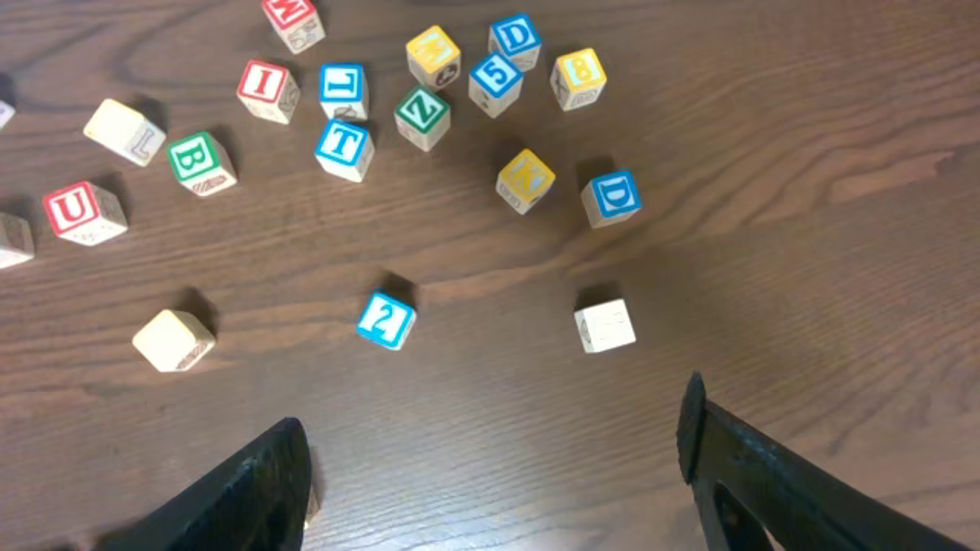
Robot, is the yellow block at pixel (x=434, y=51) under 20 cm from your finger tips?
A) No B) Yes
A
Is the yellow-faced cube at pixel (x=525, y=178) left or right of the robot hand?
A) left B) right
B
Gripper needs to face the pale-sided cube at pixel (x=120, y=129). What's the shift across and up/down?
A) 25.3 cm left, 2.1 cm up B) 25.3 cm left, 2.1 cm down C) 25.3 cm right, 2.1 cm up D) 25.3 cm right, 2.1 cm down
A
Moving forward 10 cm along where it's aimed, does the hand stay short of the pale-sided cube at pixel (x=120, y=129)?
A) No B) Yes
B
